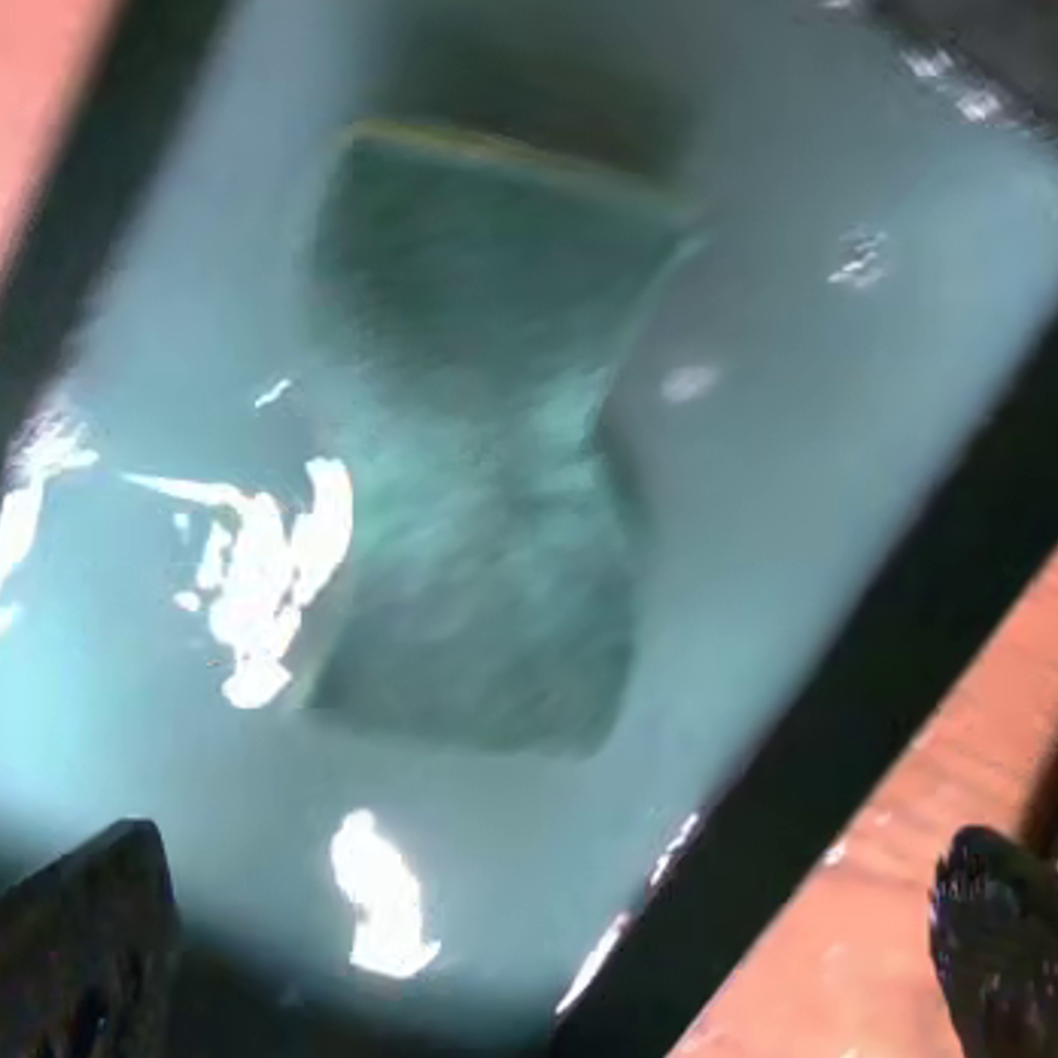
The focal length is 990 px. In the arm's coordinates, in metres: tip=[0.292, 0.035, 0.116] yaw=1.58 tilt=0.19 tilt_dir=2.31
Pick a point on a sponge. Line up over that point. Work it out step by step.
Sponge: pixel (484, 436)
Going straight down, the gripper lands at: (476, 539)
Error right in the image ≈ 0.001 m
Error up in the image ≈ 0.020 m
Image right, in the arm's axes = (cos(yaw), sin(yaw)) = (cos(1.58), sin(1.58)) = (-0.009, 1.000)
Image up, in the arm's axes = (-sin(yaw), cos(yaw)) = (-1.000, -0.009)
Move = error right · image right + error up · image up = 0.001 · (-0.009, 1.000) + 0.020 · (-1.000, -0.009) = (-0.020, 0.001) m
Goal = tip + move = (0.292, 0.035) + (-0.020, 0.001) = (0.272, 0.036) m
Distance to move = √((-0.020)² + 0.001²) = 0.02002 m
Lined up to begin with (within 0.02 m)? 0.02002 ≥ 0.02, so no
